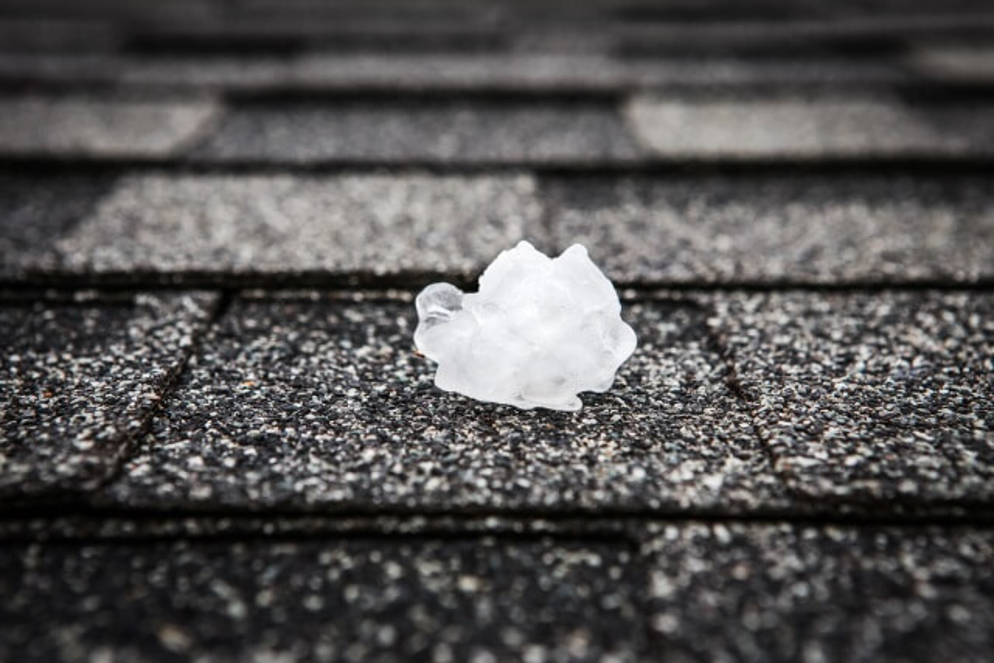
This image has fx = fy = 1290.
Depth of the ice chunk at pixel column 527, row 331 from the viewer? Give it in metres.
About 0.279 m.
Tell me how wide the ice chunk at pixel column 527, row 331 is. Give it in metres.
About 0.047 m.
